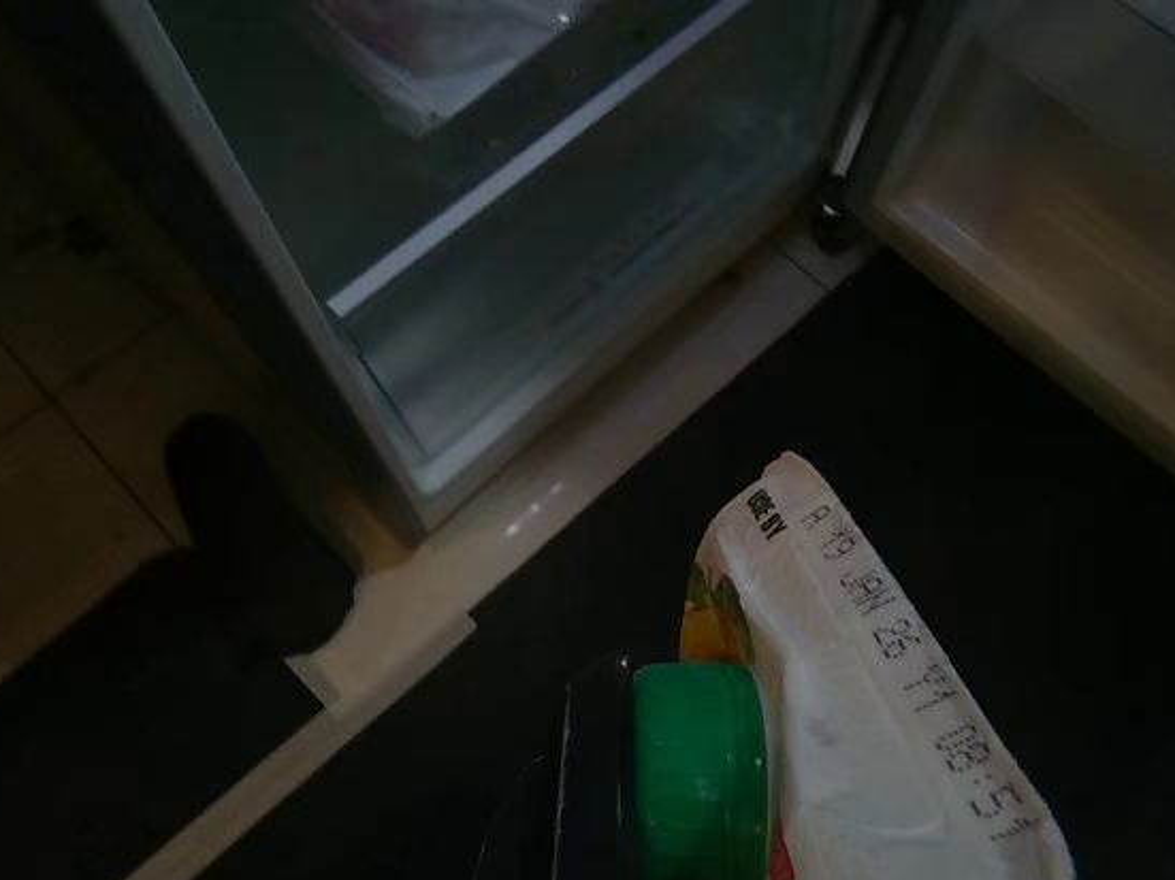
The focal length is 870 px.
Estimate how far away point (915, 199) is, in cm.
73.2
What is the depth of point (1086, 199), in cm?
61.9
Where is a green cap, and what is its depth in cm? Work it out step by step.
Location: (698, 712)
Edges: (636, 803), (768, 803)
Size in pixels = 768 - 636 = 132 px
Real size ≈ 1.3 cm
Distance from the camera = focal length * real size / size in pixels = 870 * 1.3 / 132 = 8.6 cm
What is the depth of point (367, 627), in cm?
68.0
